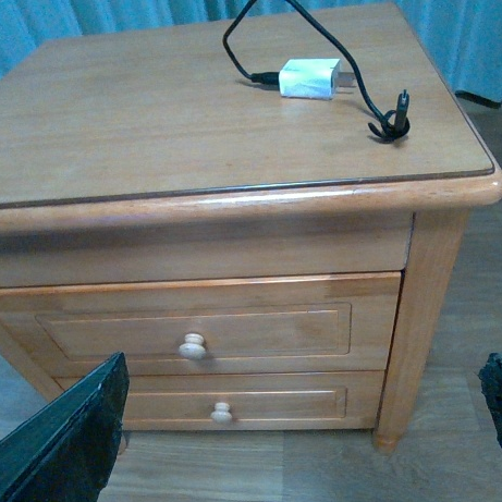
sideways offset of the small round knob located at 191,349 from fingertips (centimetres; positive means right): -7
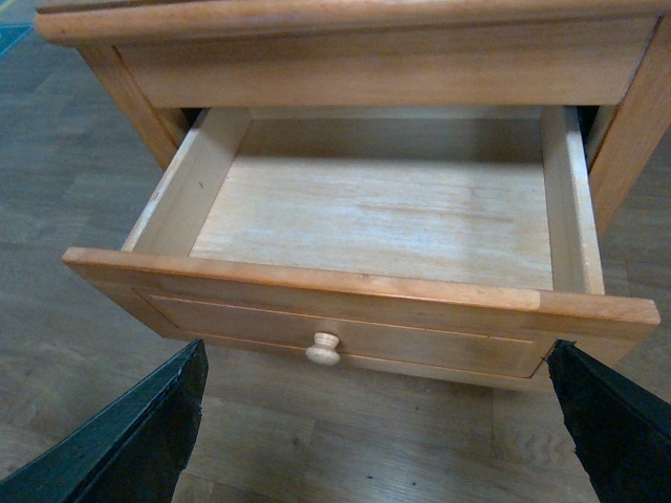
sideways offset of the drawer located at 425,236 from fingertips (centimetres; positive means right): 7
